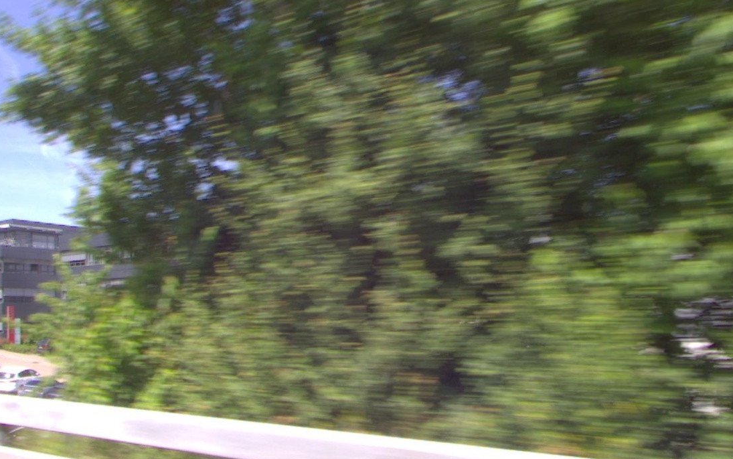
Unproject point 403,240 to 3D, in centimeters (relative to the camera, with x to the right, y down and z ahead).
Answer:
(32, 10, 590)

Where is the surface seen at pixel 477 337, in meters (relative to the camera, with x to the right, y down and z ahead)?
(1.21, 1.13, 7.16)

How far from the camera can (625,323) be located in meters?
5.38

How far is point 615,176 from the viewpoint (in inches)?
233

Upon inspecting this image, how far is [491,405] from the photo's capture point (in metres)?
5.27

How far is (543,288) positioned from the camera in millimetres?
5395

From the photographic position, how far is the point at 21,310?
255 ft

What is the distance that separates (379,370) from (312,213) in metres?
1.67

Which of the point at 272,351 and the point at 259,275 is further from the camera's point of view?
the point at 259,275

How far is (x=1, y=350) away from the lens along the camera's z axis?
62.5 meters

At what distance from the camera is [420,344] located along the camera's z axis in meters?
5.77

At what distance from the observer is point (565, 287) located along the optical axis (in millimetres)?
5359

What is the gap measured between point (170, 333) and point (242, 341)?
1.91 meters

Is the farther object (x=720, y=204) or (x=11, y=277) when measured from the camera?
(x=11, y=277)

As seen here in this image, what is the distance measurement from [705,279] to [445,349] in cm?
208

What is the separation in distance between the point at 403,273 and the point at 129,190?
23.8ft

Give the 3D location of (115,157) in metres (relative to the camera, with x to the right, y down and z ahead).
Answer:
(-3.40, -0.92, 8.91)

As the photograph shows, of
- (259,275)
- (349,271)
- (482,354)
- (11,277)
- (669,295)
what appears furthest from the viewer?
(11,277)

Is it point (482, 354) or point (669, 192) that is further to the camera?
point (482, 354)

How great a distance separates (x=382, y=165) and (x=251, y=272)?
267 cm

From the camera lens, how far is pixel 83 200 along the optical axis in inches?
466

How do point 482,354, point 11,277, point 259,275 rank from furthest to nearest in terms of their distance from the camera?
point 11,277 > point 259,275 > point 482,354

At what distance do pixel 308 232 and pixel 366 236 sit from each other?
2.68 feet
